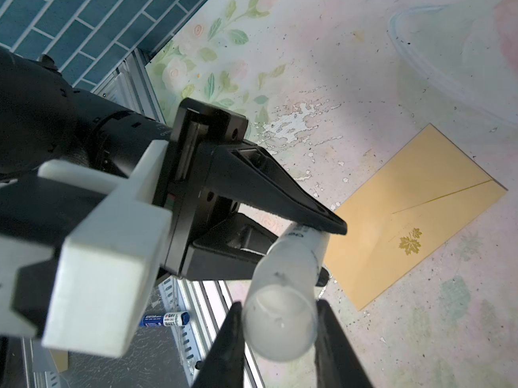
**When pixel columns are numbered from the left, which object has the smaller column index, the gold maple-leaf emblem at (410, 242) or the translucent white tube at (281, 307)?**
the translucent white tube

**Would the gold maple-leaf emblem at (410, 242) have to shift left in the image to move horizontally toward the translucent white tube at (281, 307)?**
yes

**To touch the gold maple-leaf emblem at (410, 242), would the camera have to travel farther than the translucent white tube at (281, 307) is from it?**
yes

